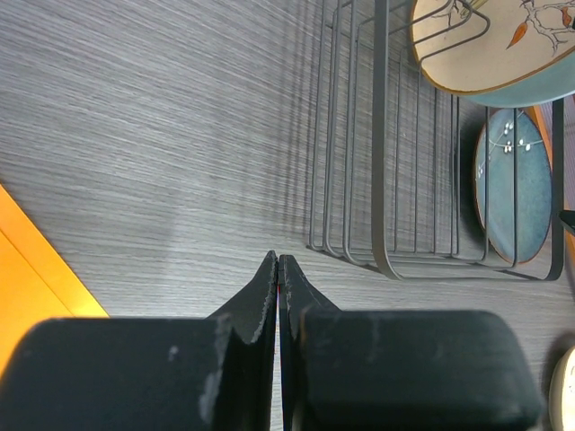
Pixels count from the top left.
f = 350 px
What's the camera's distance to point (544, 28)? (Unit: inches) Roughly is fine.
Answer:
approx. 11 inches
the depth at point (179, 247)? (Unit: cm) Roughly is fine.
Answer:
approx. 25 centimetres
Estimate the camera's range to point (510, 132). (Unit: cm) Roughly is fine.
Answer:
approx. 49 centimetres
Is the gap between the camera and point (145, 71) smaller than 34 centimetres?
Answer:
yes
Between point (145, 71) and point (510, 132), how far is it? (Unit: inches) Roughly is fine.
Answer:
approx. 19 inches
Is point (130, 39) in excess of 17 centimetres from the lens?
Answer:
yes
